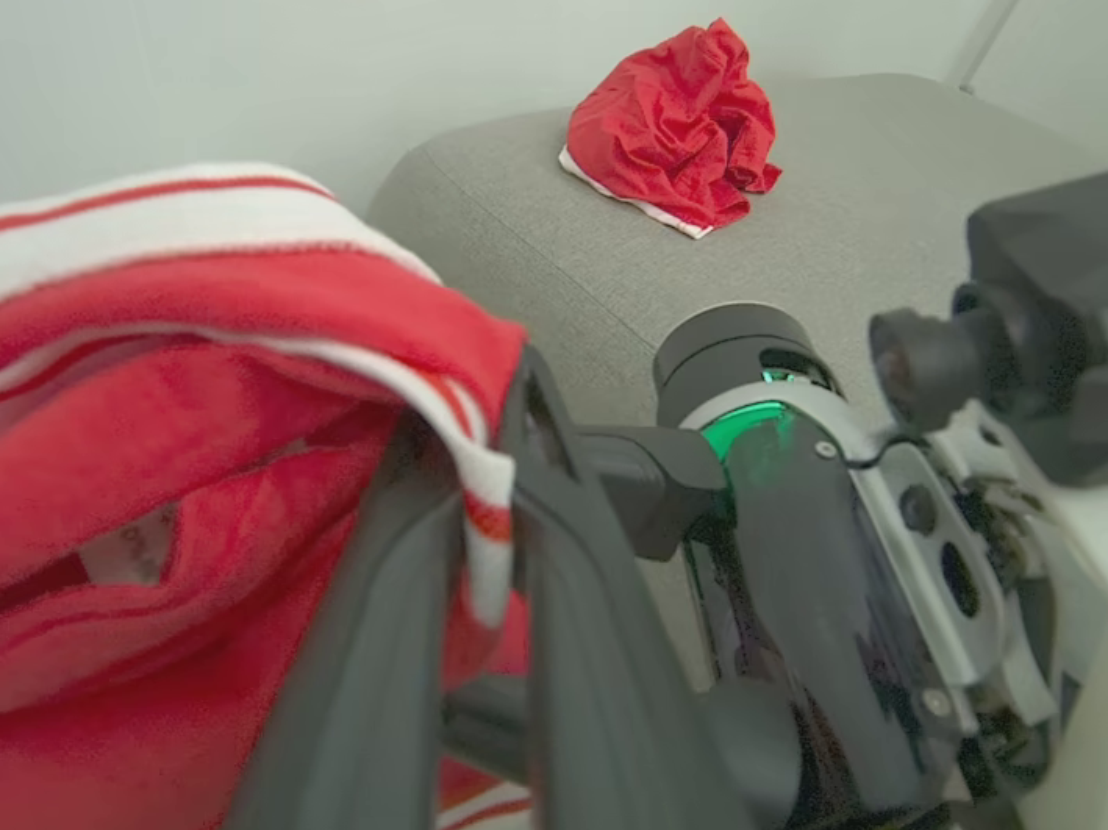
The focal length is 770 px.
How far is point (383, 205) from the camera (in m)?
0.66
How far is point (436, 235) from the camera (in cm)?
59.7
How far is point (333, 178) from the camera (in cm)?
80.9
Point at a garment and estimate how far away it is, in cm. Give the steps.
Pixel: (671, 125)
Edges: (616, 67), (744, 196)
Size in the image = √((744 − 616)² + (196 − 67)²) = 182 px
True size ≈ 14.3 cm
Depth = focal length × true size ÷ size in the image = 770 × 14.3 ÷ 182 = 60.5 cm
